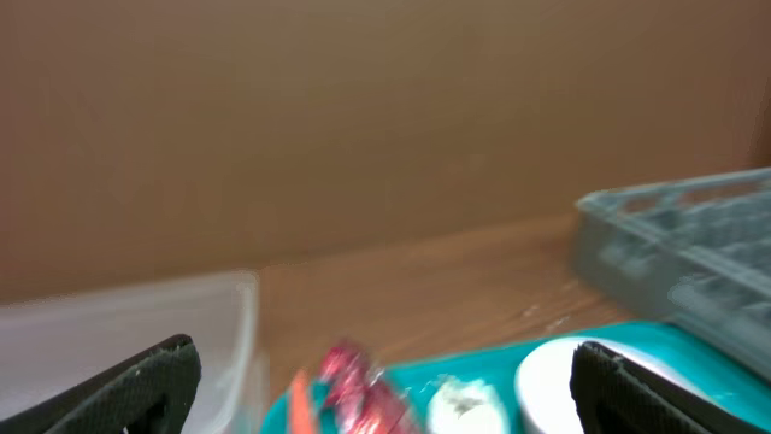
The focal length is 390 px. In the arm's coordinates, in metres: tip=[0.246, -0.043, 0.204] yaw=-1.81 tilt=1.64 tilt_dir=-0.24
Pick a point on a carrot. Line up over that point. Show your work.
Carrot: pixel (301, 409)
Where the gripper would land: below the image
Offset right in the image ≈ -0.077 m
Offset up in the image ≈ 0.161 m
Image right, in the arm's axes = (cos(yaw), sin(yaw)) = (cos(-1.81), sin(-1.81)) = (-0.237, -0.972)
Image up, in the arm's axes = (-sin(yaw), cos(yaw)) = (0.972, -0.237)
Move = offset right × image right + offset up × image up = -0.077 × (-0.237, -0.972) + 0.161 × (0.972, -0.237) = (0.175, 0.037) m
Target = tip + move = (0.246, -0.043) + (0.175, 0.037) = (0.421, -0.006) m
Length of the move = √(0.175² + 0.037²) = 0.179 m
Lined up to begin with (within 0.02 m)? 0.179 ≥ 0.02, so no
